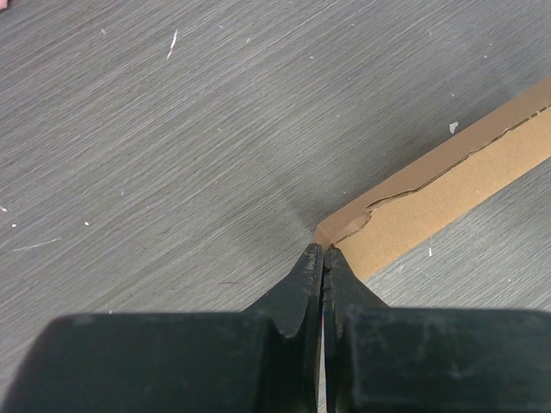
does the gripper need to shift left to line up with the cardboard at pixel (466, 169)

no

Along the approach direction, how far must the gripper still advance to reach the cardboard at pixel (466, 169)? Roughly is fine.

Approx. 4 cm.

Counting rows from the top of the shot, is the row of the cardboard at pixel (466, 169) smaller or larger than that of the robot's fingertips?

Smaller.

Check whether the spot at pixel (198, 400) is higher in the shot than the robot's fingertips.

No.

